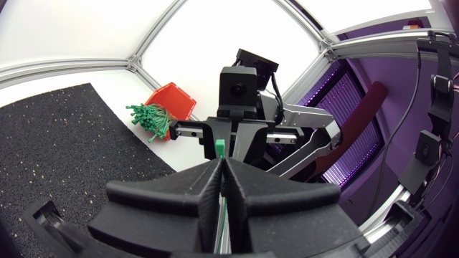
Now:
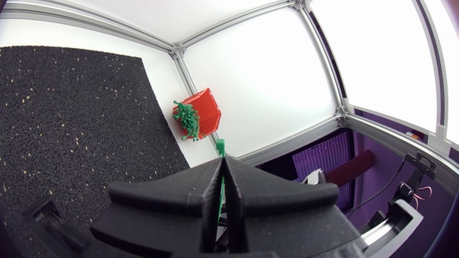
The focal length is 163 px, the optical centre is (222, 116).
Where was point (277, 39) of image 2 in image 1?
[222, 4]
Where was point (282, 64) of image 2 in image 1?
[238, 26]
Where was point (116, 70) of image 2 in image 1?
[63, 102]
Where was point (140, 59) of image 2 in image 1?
[88, 84]
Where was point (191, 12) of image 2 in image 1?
[122, 21]
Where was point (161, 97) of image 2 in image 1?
[121, 110]
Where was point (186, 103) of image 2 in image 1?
[146, 104]
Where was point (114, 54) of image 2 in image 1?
[60, 90]
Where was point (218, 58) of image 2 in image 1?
[173, 50]
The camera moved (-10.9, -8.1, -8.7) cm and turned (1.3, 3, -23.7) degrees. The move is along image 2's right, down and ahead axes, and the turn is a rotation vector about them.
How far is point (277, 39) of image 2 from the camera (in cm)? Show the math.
In image 1: (222, 4)
Lens distortion: too large to triangulate
Depth by eye ≈ 75.9 cm
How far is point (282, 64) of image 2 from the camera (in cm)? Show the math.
In image 1: (238, 26)
Lens distortion: too large to triangulate
Depth by eye ≈ 78.6 cm
